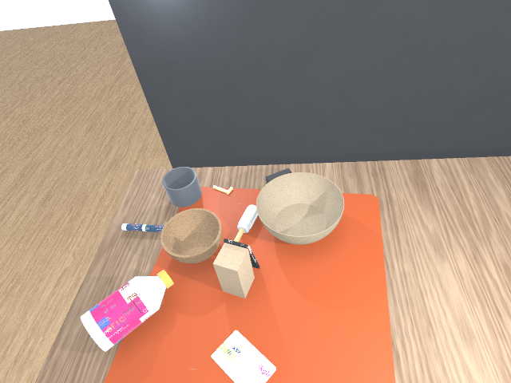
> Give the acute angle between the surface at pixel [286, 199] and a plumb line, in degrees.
37
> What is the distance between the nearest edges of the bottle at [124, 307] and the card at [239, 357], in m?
0.113
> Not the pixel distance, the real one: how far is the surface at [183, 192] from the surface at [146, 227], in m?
0.101
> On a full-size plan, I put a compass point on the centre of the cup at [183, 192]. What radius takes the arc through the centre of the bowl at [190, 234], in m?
0.153
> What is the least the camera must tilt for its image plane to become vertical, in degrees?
45
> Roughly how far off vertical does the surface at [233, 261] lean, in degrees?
90
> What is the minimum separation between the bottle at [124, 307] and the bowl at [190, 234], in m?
0.026
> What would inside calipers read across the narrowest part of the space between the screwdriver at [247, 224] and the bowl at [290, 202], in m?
0.021
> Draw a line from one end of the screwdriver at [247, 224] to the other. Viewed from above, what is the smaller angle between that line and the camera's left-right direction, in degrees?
67
